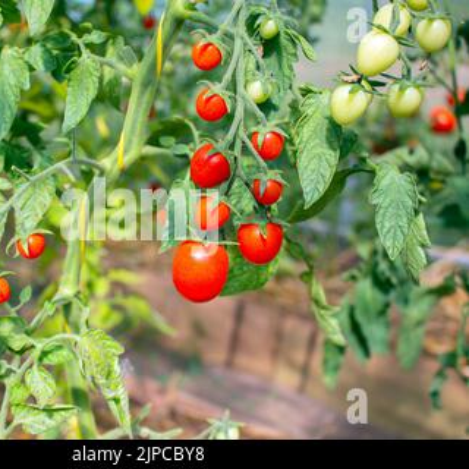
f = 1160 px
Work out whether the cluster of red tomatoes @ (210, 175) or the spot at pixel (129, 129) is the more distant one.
spot at pixel (129, 129)
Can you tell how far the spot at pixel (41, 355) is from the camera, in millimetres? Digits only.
707
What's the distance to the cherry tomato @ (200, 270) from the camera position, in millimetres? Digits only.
644
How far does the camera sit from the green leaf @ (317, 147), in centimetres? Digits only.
63.7
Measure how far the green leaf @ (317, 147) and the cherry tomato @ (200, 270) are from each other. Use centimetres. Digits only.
9.3
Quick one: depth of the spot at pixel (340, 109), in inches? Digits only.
24.5
